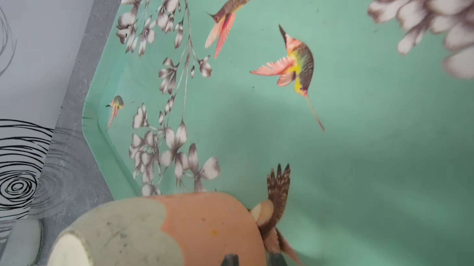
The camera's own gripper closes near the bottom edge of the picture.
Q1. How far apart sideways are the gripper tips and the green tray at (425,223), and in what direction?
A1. 8.1 cm to the right.

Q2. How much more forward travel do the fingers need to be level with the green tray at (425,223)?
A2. 1.4 cm.

